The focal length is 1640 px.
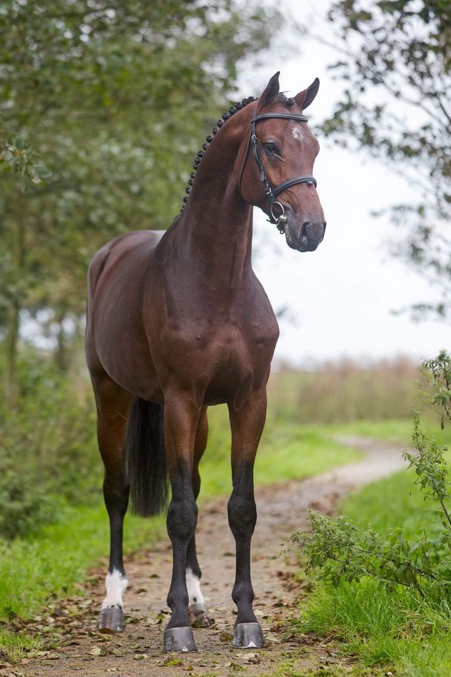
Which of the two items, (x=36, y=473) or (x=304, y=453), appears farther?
(x=304, y=453)

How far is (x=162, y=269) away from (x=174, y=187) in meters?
15.8

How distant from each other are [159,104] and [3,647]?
13.7m

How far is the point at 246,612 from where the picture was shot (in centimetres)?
862

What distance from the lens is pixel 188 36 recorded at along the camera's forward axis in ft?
99.7

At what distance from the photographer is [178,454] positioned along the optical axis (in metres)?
8.65

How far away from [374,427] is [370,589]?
36.9m

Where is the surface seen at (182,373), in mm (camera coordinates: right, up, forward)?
(-224, -185, 8603)

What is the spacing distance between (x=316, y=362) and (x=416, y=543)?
46.3 meters

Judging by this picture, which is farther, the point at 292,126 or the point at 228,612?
the point at 228,612

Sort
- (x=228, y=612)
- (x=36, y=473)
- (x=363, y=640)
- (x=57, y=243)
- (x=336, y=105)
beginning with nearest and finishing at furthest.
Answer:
(x=363, y=640) → (x=228, y=612) → (x=336, y=105) → (x=36, y=473) → (x=57, y=243)

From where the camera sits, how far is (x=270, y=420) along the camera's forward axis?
39.3 meters

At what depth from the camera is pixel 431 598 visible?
332 inches

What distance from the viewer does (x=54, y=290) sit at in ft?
108

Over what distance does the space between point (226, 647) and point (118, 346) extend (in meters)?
2.36

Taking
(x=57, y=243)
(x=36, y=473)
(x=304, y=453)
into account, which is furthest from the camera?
(x=304, y=453)

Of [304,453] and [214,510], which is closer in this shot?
[214,510]

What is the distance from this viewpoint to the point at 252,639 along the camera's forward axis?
27.6ft

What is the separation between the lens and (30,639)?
9.12 metres

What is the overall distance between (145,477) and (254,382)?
2.73m

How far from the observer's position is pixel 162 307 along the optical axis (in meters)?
8.93

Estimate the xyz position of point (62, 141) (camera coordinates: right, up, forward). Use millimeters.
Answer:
(-2029, 2442, 20380)

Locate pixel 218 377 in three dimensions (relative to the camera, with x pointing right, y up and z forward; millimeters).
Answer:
(-38, -207, 8680)
